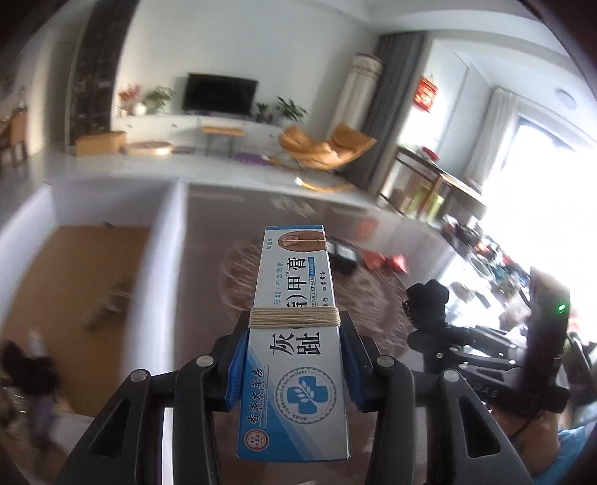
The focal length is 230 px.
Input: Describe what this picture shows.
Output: A black gripper holds a blue-and-white box with Chinese writing above a brown table, with an open white-walled bin on the left, another black device on the right, and a bright living room behind.
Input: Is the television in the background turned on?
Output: No, the television's screen is dark.
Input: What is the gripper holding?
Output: It is holding a blue-and-white box with Chinese writing and a tan band around it.
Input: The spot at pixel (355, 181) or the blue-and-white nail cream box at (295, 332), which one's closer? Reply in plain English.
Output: Depth-wise, of the blue-and-white nail cream box at (295, 332) and the spot at pixel (355, 181), the nearer is the blue-and-white nail cream box at (295, 332).
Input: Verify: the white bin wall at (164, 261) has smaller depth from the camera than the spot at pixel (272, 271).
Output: No
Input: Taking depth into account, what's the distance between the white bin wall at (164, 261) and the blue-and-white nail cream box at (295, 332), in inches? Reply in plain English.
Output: The vector from the white bin wall at (164, 261) to the blue-and-white nail cream box at (295, 332) has a length of 8.2 inches.
